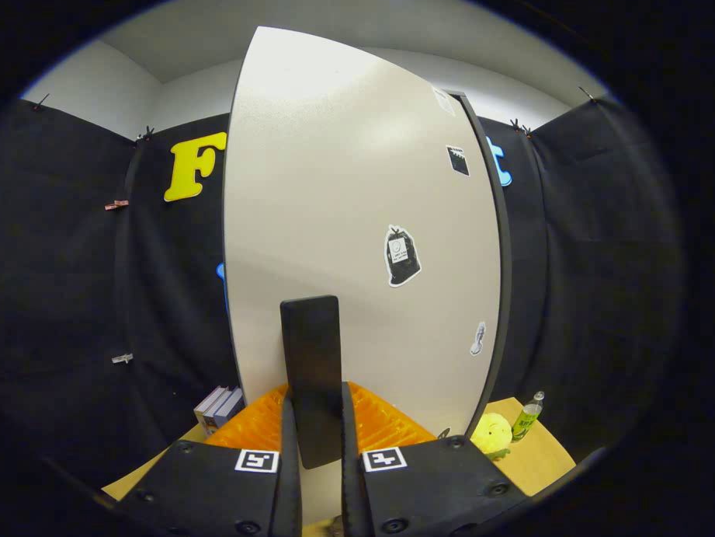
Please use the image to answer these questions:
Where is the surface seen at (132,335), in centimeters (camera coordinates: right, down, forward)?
(-84.6, 29.0, 65.3)

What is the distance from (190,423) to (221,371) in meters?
0.395

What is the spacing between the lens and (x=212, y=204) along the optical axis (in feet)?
2.495

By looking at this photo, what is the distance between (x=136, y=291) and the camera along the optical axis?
0.690 metres

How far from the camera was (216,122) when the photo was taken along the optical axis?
768mm

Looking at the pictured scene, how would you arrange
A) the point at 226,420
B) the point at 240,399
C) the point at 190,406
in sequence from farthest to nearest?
1. the point at 190,406
2. the point at 240,399
3. the point at 226,420

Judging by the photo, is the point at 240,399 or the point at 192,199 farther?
the point at 192,199

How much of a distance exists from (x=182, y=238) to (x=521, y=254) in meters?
1.272

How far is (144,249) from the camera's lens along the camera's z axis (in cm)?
70.7

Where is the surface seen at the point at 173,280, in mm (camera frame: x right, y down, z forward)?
(-648, 46, 733)

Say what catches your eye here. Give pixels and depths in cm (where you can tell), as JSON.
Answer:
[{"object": "clear cap", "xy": [539, 396]}, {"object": "round yellow plush toy", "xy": [491, 433], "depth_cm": 47.6}, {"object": "tan wooden tabletop", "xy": [540, 458]}, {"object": "flat black rectangular handle", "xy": [310, 376]}]

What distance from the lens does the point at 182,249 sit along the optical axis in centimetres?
74.3

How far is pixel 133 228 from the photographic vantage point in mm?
691

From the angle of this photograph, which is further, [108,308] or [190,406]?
[190,406]

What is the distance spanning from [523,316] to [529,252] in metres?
0.292

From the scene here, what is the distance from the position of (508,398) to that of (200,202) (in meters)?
1.584

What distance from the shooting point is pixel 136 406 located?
1.879 feet

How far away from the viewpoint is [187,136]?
75.0cm
